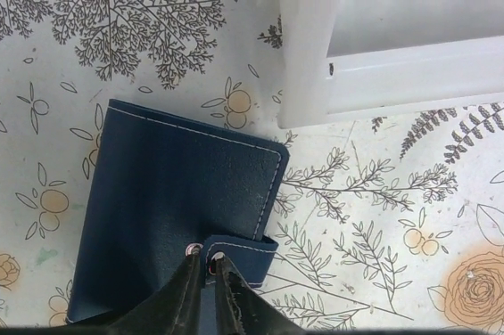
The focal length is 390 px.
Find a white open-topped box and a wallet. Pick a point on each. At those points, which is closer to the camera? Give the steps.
White open-topped box: pixel (388, 57), depth: about 12.2 cm
Wallet: pixel (188, 174), depth: about 15.3 cm
Depths: 12.2 < 15.3
Answer: white open-topped box
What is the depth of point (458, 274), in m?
0.189
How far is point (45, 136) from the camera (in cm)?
16.9
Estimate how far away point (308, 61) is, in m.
0.112
